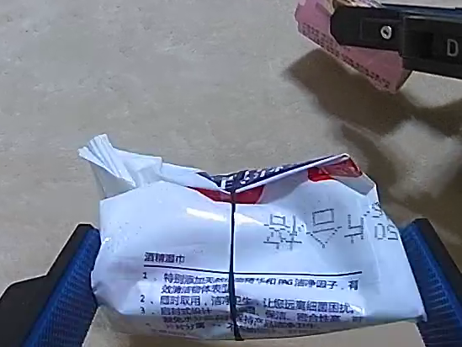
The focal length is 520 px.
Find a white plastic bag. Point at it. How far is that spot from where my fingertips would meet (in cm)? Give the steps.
Where the fingertips would meet: at (255, 239), depth ≈ 13.1 cm
White plastic bag: at (274, 253), depth ≈ 10.6 cm
Ahead = object depth − fingertip depth = 10.6 − 13.1 = -2.5 cm
Right of the fingertips ≈ 0.4 cm
Down from the fingertips ≈ -0.4 cm
Total distance = √(ahead² + right² + down²) = √((-2.5)² + 0.4² + (-0.4)²) = 2.6 cm
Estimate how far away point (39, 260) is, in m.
0.179
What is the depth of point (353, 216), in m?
0.107
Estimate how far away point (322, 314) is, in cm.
9.9
